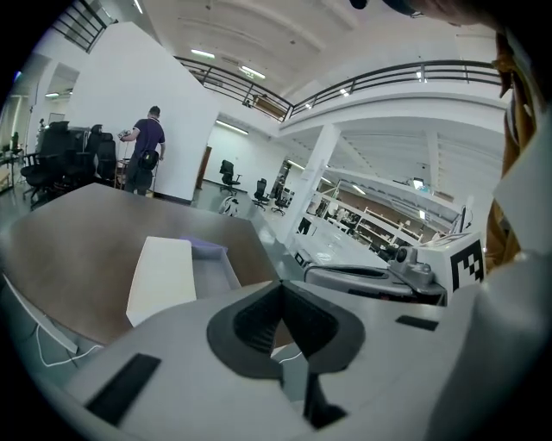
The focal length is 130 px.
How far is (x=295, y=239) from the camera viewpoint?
234.3 cm

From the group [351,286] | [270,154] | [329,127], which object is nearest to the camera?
[351,286]

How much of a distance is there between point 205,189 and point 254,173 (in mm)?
2310

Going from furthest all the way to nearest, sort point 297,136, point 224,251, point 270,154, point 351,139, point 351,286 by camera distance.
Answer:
point 270,154 > point 297,136 > point 351,139 > point 224,251 > point 351,286

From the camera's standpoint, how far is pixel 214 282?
367 millimetres

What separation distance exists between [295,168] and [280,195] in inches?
56.89

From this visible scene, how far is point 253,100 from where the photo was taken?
3.411 m

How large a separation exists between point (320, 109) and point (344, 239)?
2.511 m

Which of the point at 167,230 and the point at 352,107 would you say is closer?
the point at 167,230

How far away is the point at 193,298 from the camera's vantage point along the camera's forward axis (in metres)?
0.224

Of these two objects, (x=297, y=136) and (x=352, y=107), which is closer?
(x=352, y=107)

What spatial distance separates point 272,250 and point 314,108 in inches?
122.75

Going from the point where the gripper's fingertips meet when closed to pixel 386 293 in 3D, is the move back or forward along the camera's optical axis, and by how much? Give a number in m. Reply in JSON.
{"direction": "back", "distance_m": 0.023}

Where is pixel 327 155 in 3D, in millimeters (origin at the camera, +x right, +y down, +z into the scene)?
(886, -1134, 2113)

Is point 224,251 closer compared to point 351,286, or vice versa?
point 351,286

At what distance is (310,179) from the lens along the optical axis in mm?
2203

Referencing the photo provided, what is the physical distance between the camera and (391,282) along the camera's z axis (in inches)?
3.79

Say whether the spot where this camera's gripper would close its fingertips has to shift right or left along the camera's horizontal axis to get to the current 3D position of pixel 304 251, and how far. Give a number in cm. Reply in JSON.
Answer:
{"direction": "right", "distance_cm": 47.9}

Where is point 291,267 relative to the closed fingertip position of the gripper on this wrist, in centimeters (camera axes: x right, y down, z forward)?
(21.2, 75.3, 194.5)

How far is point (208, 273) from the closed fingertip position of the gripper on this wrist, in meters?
0.388

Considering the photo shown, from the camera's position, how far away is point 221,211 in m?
2.669

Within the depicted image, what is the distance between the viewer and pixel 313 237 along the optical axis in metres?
2.610

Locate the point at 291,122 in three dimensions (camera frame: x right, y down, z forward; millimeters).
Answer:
(374, -2700, 3157)

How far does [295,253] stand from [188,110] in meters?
3.506

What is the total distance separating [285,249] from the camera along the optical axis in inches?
100.50

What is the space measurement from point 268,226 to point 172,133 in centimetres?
299.0

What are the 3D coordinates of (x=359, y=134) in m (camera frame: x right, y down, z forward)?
(1.737, -1.794, 2.223)
